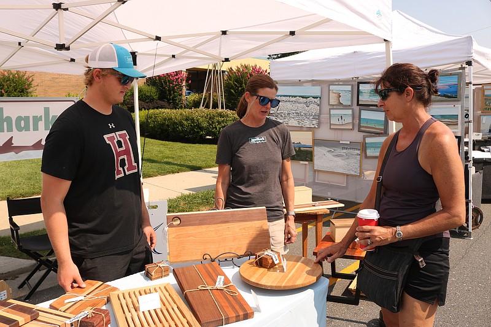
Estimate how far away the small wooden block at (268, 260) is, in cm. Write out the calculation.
Edge pixels: (254, 259), (281, 259)
True span ≈ 13.1 cm
Span in pixels = 281 - 254 = 27 px
Focal length ≈ 400 px
Depth = focal length × true span / span in pixels = 400 × 13.1 / 27 = 194.1 cm
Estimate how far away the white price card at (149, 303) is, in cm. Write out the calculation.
Edge pixels: (138, 304), (160, 299)
True span ≈ 8.8 cm
Span in pixels = √((160 - 138)² + (304 - 299)²) = 23 px
Depth = focal length × true span / span in pixels = 400 × 8.8 / 23 = 153.0 cm
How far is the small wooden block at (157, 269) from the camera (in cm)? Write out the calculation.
Edge pixels: (144, 273), (170, 267)
True span ≈ 13.0 cm
Span in pixels = √((170 - 144)² + (273 - 267)²) = 27 px
Depth = focal length × true span / span in pixels = 400 × 13.0 / 27 = 192.6 cm
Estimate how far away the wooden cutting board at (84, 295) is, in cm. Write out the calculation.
Edge pixels: (49, 307), (118, 289)
True span ≈ 29.5 cm
Span in pixels = √((118 - 49)² + (307 - 289)²) = 71 px
Depth = focal length × true span / span in pixels = 400 × 29.5 / 71 = 166.2 cm
